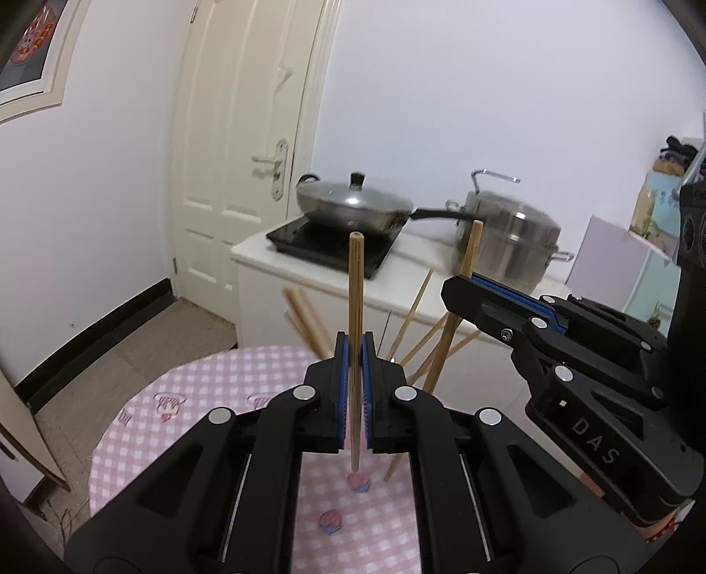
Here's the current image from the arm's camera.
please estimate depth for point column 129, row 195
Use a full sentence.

In this image, the depth of point column 129, row 195 is roughly 104.8 cm.

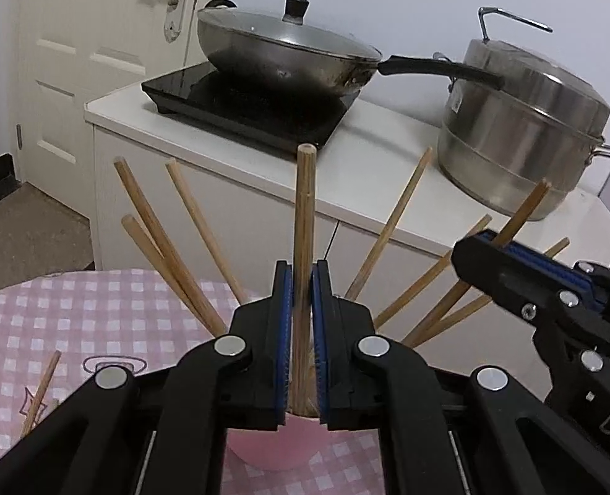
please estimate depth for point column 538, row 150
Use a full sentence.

In this image, the depth of point column 538, row 150 is roughly 46.1 cm.

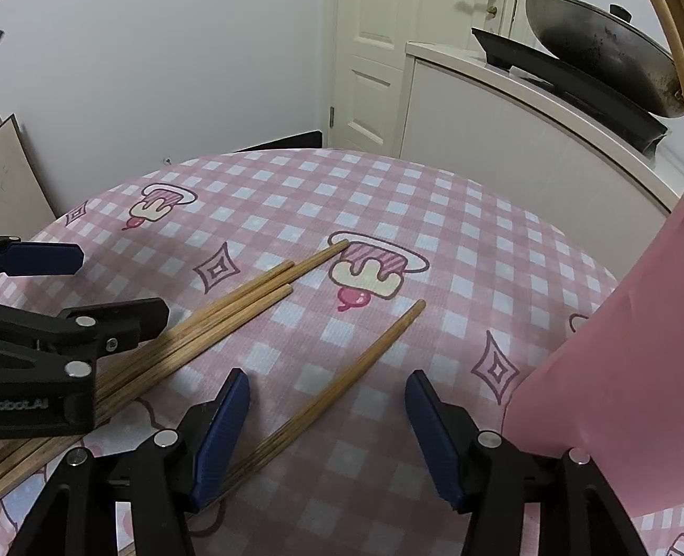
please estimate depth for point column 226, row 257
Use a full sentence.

In this image, the depth of point column 226, row 257 is roughly 16.3 cm.

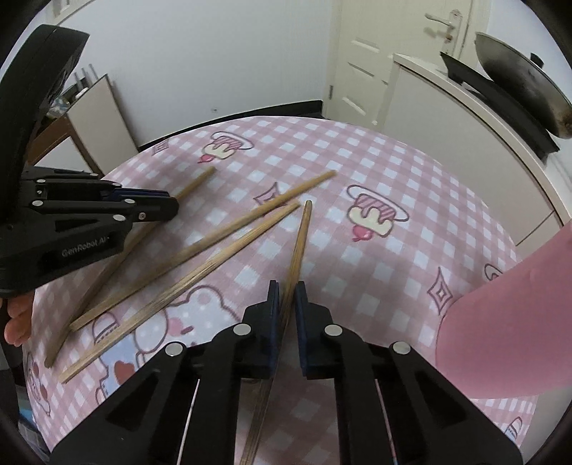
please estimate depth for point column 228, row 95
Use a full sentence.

In this image, the depth of point column 228, row 95 is roughly 118.9 cm.

